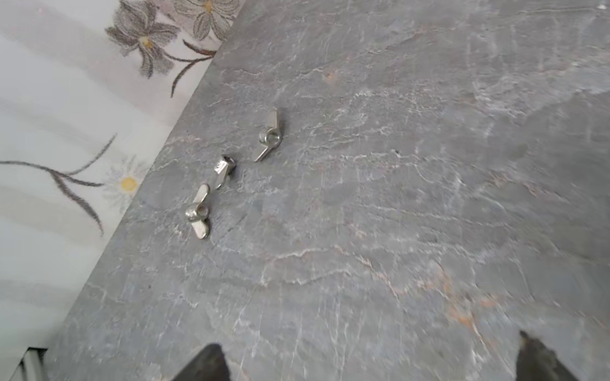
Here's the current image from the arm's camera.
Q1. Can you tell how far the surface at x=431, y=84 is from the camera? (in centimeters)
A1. 29.6 centimetres

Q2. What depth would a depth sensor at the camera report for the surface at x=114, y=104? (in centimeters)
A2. 58.9 centimetres

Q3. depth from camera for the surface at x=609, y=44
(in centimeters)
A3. 20.8 centimetres

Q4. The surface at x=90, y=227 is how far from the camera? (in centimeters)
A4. 61.6 centimetres

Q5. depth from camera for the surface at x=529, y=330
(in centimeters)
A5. 19.5 centimetres

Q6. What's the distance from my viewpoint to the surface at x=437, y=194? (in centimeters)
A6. 26.0 centimetres

